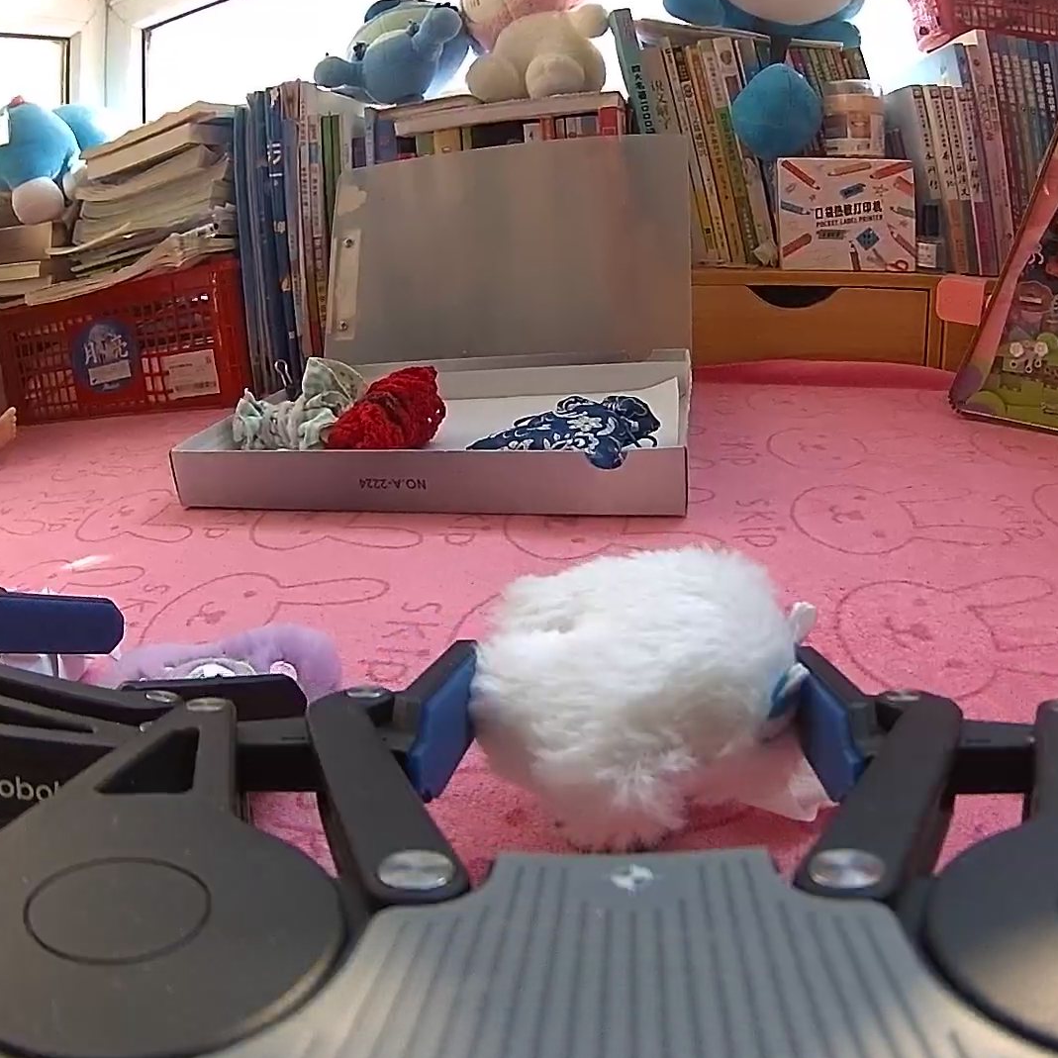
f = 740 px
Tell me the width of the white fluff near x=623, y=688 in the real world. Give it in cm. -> 6 cm
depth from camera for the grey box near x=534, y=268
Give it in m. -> 0.59 m
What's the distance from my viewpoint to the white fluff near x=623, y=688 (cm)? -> 12 cm
